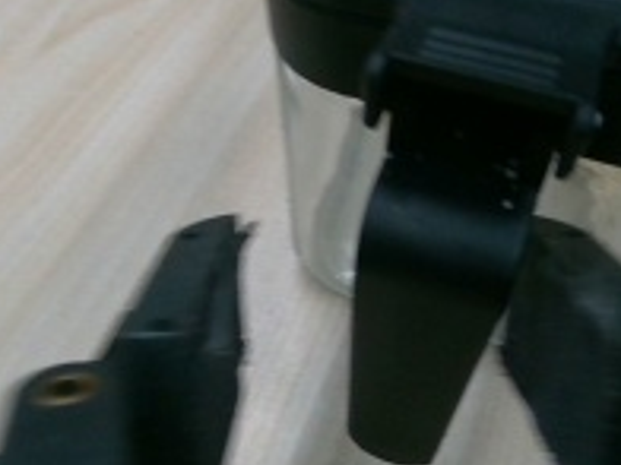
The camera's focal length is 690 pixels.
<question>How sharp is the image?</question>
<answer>Somewhat blurry</answer>
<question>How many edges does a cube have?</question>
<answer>Twelve edges</answer>
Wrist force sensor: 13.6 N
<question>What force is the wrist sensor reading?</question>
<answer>The wrist force sensor reads 13.6 N.</answer>
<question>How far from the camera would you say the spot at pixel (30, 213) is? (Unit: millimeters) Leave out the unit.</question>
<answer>174</answer>
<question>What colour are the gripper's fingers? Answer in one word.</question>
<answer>Black</answer>
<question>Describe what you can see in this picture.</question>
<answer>A clear container with a black top and a black strap-like part in front of it stands on a pale wood-grain surface, with dark gripper fingers on either side.</answer>
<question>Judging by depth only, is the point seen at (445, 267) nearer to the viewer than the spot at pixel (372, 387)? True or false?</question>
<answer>True</answer>
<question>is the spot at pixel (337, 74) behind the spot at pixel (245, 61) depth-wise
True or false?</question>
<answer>False</answer>
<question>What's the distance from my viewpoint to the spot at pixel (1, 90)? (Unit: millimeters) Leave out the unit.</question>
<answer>198</answer>
